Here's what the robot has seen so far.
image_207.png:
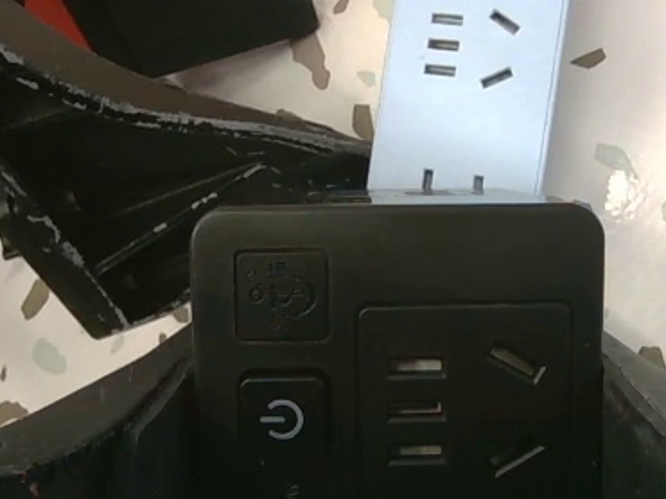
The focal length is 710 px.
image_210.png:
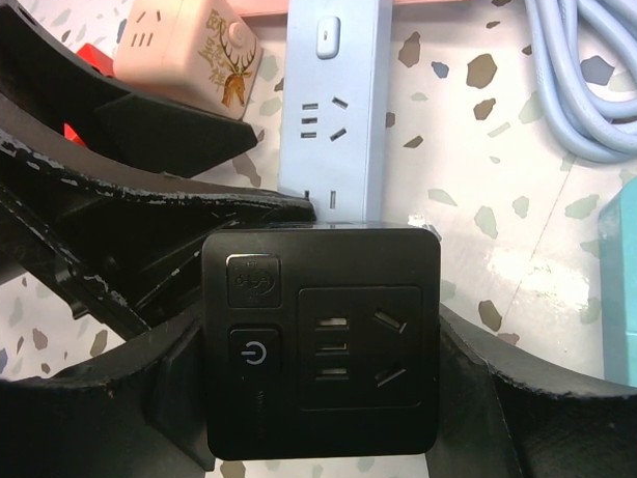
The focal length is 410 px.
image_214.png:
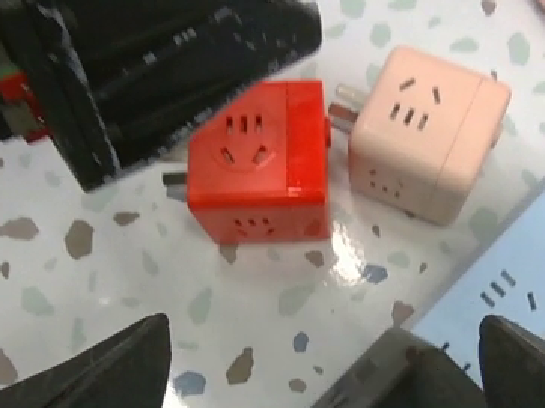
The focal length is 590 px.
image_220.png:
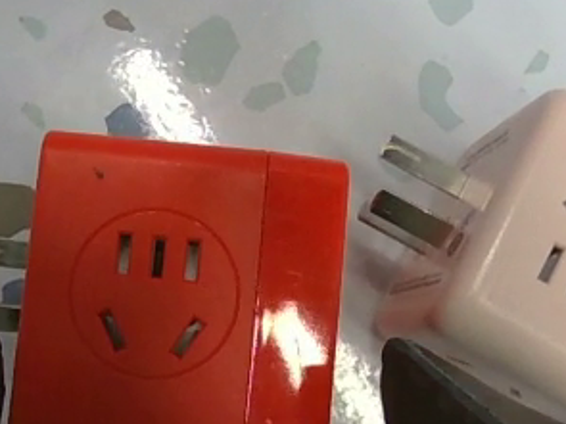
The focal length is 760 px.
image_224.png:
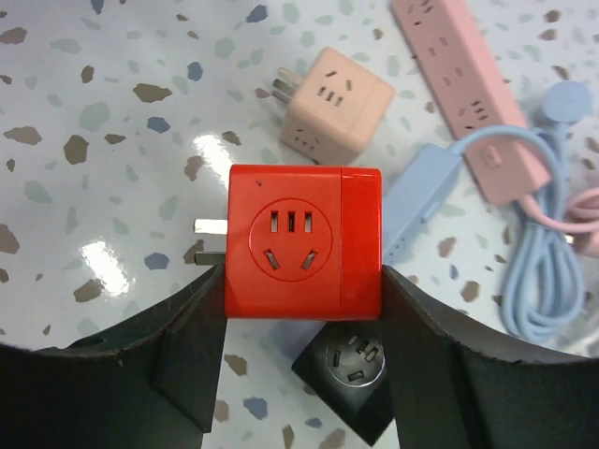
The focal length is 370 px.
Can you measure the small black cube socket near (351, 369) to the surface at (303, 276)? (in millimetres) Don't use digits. Ninety-eight millimetres
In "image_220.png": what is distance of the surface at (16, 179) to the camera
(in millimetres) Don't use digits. One hundred ninety-four millimetres
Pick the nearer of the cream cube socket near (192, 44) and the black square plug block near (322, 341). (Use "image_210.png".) The black square plug block
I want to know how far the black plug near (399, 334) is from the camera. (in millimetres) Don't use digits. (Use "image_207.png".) Ninety-nine millimetres
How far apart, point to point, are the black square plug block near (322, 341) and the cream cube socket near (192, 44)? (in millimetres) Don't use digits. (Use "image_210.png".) One hundred eighty-one millimetres
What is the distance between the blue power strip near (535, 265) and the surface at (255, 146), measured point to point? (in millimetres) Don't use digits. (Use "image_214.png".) One hundred twenty-seven millimetres
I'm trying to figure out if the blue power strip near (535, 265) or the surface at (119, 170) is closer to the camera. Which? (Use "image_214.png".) The surface at (119, 170)
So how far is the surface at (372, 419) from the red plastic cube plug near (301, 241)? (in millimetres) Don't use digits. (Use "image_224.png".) One hundred twenty-five millimetres
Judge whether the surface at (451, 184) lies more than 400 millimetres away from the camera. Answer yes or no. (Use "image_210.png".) No
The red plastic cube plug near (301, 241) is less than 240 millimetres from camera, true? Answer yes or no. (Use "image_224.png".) Yes
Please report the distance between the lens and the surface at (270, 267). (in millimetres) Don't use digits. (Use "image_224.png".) One hundred thirty-four millimetres
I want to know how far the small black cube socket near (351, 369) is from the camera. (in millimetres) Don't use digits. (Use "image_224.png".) Two hundred six millimetres
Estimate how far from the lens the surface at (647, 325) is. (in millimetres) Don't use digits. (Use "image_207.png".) One hundred eighty-one millimetres
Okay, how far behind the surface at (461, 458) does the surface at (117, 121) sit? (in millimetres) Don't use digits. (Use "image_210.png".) One hundred eight millimetres
